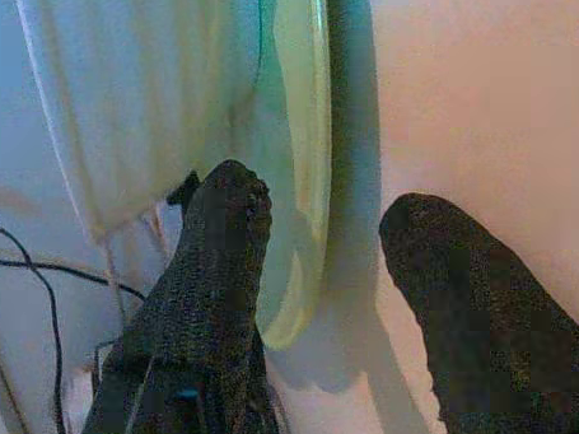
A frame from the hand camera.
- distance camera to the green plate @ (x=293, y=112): 15 centimeters
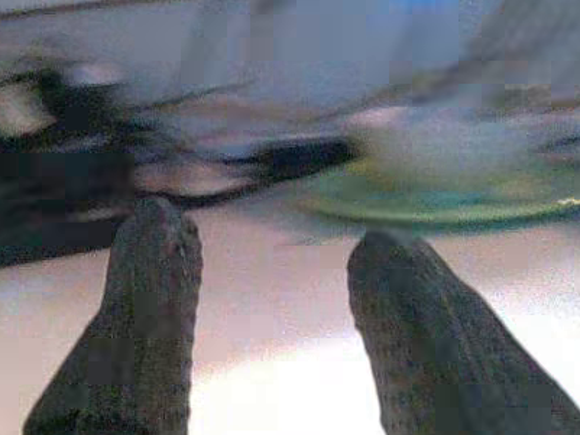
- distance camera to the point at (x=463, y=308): 7 centimeters
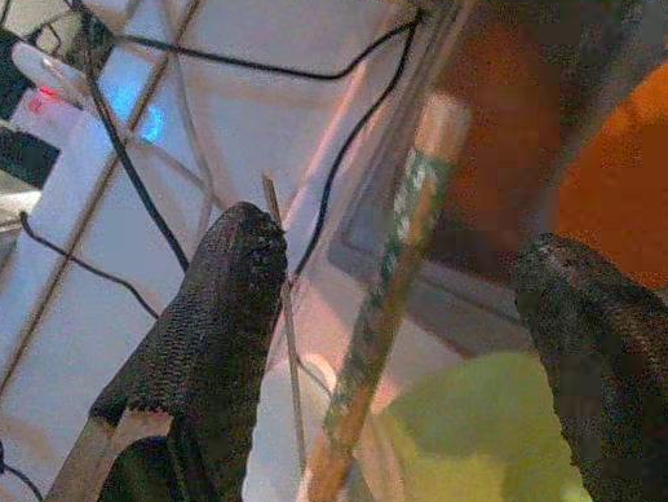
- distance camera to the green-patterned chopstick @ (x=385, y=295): 13 centimeters
